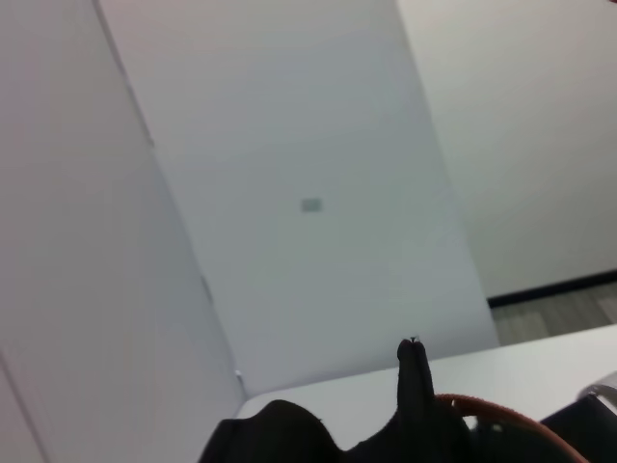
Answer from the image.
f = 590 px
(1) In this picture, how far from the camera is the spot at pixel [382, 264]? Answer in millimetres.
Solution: 860 millimetres from the camera.
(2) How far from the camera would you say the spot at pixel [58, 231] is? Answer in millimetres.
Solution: I'd estimate 635 millimetres.
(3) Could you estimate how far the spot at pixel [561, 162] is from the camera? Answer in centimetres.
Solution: The depth is 239.9 centimetres.
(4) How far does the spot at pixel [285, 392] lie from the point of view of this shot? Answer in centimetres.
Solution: Estimated at 87.9 centimetres.
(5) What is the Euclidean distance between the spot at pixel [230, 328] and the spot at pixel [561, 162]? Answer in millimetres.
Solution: Estimated: 1937 millimetres.
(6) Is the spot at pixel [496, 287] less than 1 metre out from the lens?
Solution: No
